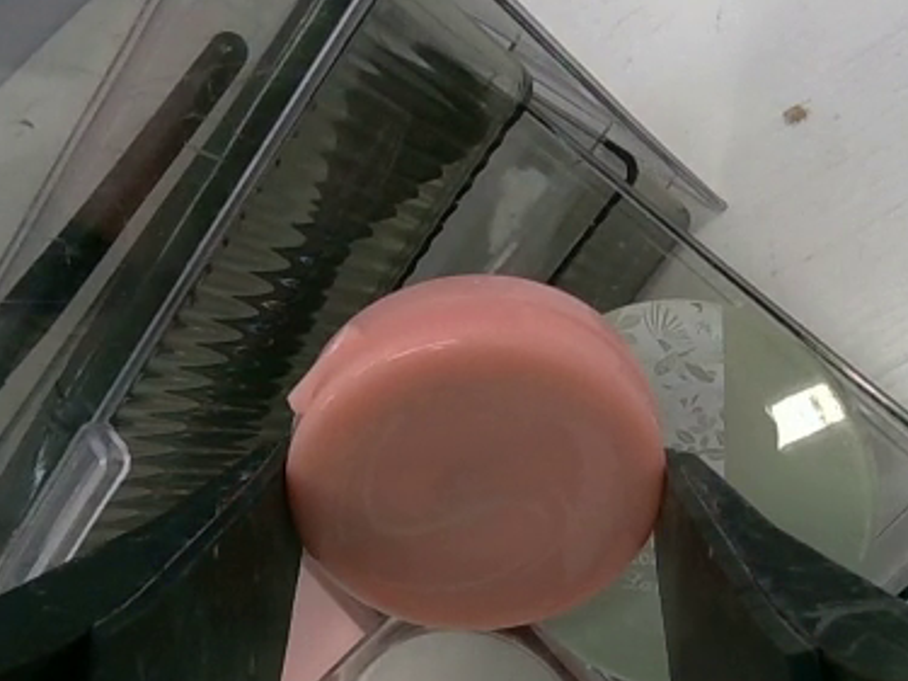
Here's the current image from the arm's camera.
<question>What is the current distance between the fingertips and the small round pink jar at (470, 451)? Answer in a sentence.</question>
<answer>The distance from the fingertips to the small round pink jar at (470, 451) is 0.7 in.</answer>
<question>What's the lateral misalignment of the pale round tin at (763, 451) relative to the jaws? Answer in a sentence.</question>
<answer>Lining my fingers up with the pale round tin at (763, 451) takes a sideways move of 2.0 in right.</answer>
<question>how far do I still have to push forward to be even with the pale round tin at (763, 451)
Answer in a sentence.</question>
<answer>The pale round tin at (763, 451) lies ahead of the gripper tips, along the gripper axis, by 0.7 in.</answer>
